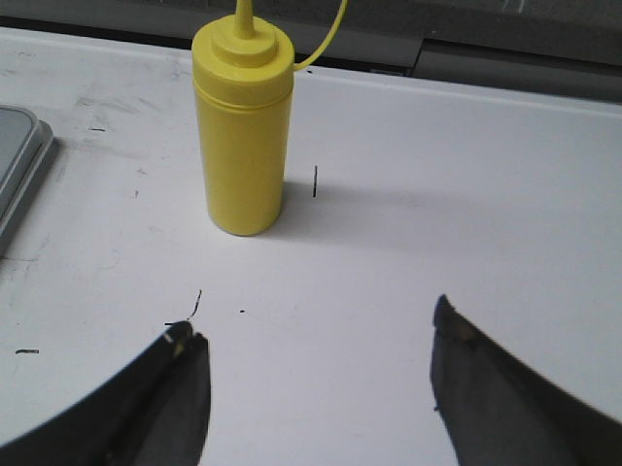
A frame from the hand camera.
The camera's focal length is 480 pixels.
Quick one: depth of the point at <598, 159>? (in mm) Digits only.

502

What's the distance to the point at <264, 258> from the camera position? (in mm) Digits only.

391

How far away from the viewer does the point at <190, 244> sit? (in mm) Digits only.

390

Depth estimate for the point at <208, 384>, please. (in mm) Digits only.

116

Check whether the point at <112, 407> lies at a greater depth than the point at <54, 188>.

No

how far between the point at <112, 407> and the point at <190, 244>
(in mm) Digits only.

320

